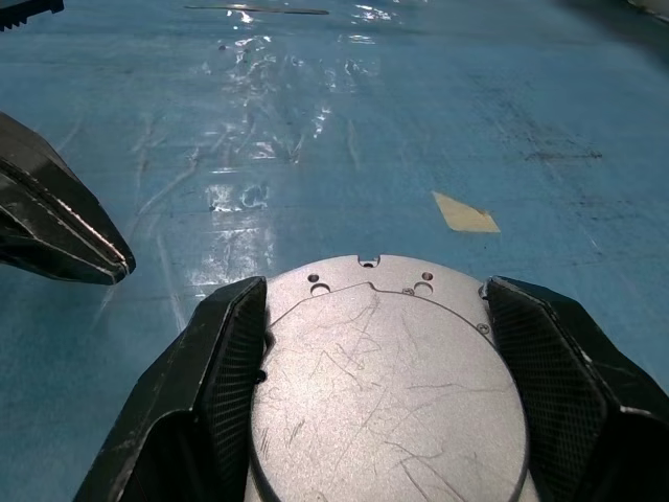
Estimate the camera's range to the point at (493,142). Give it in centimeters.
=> 24.6 cm
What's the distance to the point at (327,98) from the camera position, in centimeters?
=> 26.1 cm
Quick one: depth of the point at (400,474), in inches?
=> 2.8 in
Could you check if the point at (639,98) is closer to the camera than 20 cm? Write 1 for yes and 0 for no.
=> 0
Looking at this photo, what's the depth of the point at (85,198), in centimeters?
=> 10.1 cm
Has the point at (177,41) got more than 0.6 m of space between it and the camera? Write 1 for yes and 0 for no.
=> 0
